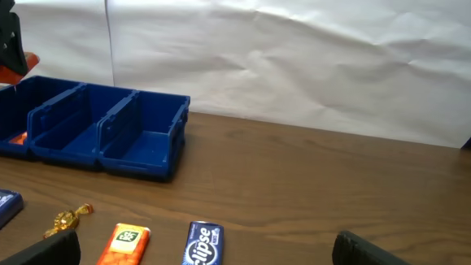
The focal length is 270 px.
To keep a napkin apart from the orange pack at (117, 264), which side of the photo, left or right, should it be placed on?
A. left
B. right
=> B. right
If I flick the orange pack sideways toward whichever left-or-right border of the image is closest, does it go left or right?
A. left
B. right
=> A. left
